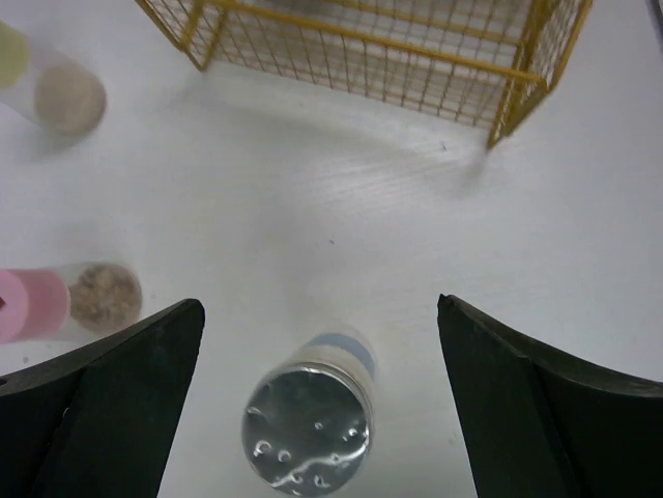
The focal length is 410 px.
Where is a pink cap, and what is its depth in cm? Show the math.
Pixel: (33, 295)
Edge pixels: (34, 270), (34, 338)
Size in the image = 338 − 270 = 68 px
Real size ≈ 4.3 cm
Depth = focal length × real size / size in the image = 410 × 4.3 / 68 = 25.9 cm
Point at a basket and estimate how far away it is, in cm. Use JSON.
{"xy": [474, 62], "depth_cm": 21.0}
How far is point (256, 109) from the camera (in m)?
0.34
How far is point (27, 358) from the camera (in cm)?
34.3
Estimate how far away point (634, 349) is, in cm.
29.8
